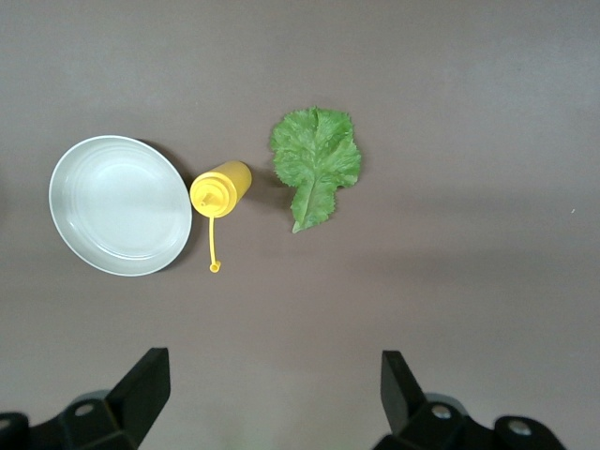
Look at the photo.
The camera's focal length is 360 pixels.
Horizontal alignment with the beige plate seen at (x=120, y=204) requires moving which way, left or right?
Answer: left
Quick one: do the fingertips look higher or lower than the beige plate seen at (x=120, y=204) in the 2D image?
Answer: lower
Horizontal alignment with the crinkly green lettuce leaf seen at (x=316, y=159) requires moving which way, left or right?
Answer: right
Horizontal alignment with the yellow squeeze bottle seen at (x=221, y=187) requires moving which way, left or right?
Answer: left
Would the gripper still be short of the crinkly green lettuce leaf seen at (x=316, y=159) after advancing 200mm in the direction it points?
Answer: yes
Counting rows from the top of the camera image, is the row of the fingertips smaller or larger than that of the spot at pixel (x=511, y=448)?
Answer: smaller
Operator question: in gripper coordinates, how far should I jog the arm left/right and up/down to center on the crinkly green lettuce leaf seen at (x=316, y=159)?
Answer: 32mm to the right; 110mm up
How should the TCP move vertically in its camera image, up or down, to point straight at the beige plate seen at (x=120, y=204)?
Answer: up
